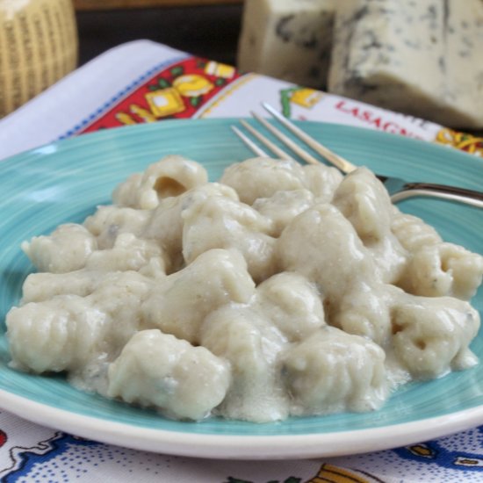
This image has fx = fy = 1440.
Measured along its longest side, the single gnocchi dumpling at (169, 376) is about 0.030 m.
The distance from the fork tines at (289, 141) to the single gnocchi dumpling at (169, 376) is 0.160 m.
The breadth of the single gnocchi dumpling at (169, 376) is about 0.019 m.
